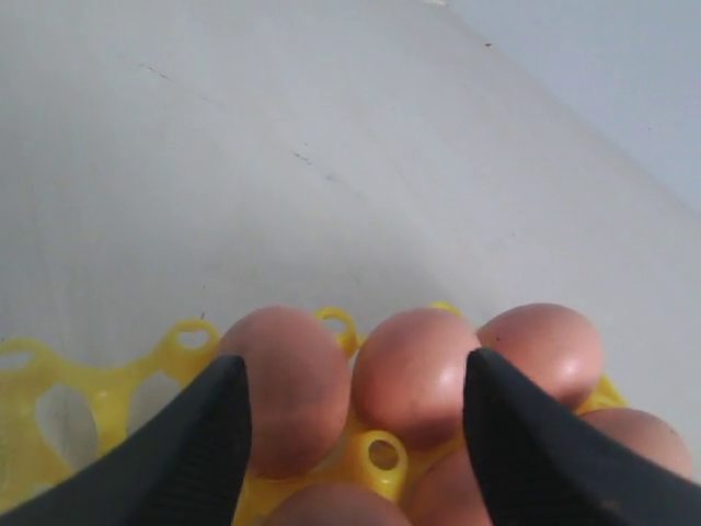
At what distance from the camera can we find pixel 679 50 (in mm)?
479

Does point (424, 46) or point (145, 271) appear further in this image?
point (424, 46)

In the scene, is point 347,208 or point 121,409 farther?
point 347,208

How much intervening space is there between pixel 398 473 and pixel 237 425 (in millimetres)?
81

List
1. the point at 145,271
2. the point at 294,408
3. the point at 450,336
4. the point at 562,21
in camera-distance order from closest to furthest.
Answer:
1. the point at 294,408
2. the point at 450,336
3. the point at 145,271
4. the point at 562,21

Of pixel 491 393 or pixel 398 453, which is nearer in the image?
pixel 491 393

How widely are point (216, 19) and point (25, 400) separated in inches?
15.66

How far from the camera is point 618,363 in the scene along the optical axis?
0.301 m

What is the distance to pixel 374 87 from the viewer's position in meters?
0.472

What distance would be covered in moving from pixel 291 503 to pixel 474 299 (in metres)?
0.193

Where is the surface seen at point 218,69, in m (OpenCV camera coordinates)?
(-0.097, -0.129, 0.406)

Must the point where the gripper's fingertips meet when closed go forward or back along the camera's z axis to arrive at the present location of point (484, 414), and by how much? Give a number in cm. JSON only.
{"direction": "back", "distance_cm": 3.2}

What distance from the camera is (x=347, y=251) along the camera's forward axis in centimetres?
29.9

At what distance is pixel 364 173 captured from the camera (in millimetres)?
363

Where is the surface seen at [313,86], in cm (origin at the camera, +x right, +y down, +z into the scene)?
(-2.8, -12.6, 43.7)

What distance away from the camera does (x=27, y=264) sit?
9.03 inches

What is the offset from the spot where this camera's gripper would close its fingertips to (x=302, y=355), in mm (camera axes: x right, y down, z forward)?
(-14, -3, 27)

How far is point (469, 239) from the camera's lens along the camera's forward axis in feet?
1.131

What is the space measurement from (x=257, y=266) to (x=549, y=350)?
0.143 m

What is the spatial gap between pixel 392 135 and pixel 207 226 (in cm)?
18.9

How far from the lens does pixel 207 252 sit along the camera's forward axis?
0.872 feet

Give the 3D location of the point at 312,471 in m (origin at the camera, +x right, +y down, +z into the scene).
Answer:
(-0.010, 0.066, 0.156)

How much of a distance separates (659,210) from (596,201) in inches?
2.68

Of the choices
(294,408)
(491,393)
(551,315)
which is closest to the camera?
(491,393)

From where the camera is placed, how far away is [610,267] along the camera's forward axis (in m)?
0.373

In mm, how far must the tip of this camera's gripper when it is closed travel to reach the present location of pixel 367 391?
54

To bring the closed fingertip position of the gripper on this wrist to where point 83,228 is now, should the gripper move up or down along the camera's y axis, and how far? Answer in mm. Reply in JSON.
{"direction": "up", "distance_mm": 40}
